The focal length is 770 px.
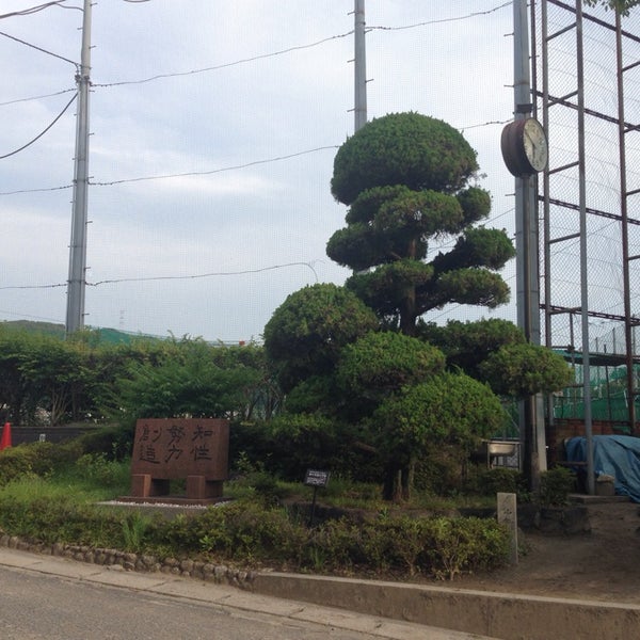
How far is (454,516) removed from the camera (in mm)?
8922

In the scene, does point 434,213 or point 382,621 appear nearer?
point 382,621

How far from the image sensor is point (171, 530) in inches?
341

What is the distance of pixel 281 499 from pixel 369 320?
2.63 metres

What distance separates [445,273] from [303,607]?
497 centimetres

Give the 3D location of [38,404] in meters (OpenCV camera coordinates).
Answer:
(-6.55, 1.97, 17.88)

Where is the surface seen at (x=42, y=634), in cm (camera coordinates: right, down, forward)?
(-216, 244, 596)

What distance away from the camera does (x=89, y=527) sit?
9344mm

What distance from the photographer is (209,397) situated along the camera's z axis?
41.5 feet

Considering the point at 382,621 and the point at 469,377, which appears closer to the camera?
the point at 382,621

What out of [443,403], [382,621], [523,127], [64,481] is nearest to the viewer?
[382,621]

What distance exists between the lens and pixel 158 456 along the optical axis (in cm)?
1097

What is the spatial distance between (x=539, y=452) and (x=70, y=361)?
10366mm

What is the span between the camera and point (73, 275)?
20.8 metres

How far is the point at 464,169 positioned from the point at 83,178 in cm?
1382

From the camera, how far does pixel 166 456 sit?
10875 millimetres

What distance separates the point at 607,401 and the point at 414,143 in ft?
24.8

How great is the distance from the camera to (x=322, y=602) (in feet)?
24.3

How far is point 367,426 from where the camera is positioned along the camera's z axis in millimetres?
9383

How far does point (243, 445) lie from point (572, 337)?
251 inches

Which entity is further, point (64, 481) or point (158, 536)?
point (64, 481)

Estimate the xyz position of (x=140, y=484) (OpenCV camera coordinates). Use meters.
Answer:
(-2.52, 2.31, 10.77)

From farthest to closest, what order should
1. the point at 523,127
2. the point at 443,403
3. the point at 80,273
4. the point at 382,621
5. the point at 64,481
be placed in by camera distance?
the point at 80,273, the point at 64,481, the point at 523,127, the point at 443,403, the point at 382,621
